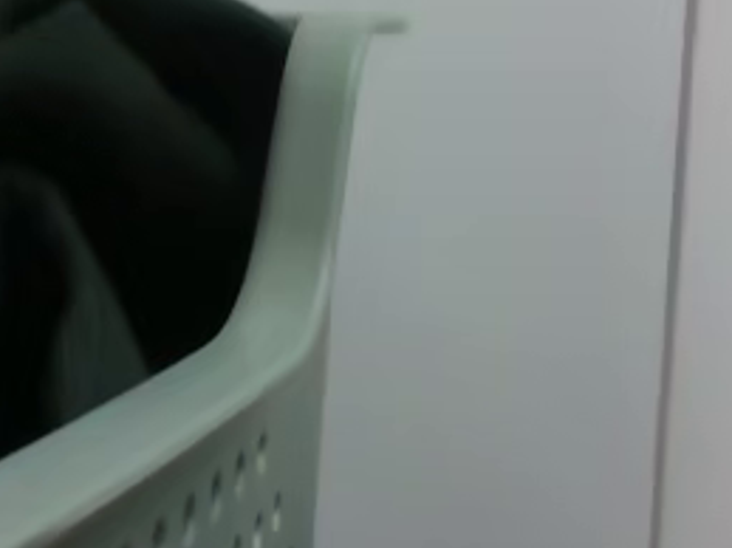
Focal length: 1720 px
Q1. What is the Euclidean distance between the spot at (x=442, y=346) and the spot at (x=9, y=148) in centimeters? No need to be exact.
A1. Straight line: 36 centimetres.

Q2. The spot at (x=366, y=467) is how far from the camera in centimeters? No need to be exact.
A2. Depth: 56 centimetres.

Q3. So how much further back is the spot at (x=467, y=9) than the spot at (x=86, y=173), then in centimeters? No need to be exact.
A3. It's 32 centimetres farther away.

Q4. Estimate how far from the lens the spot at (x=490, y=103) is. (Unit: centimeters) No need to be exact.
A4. Close to 56 centimetres.

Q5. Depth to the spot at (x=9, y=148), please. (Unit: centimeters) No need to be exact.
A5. I'd say 22 centimetres.

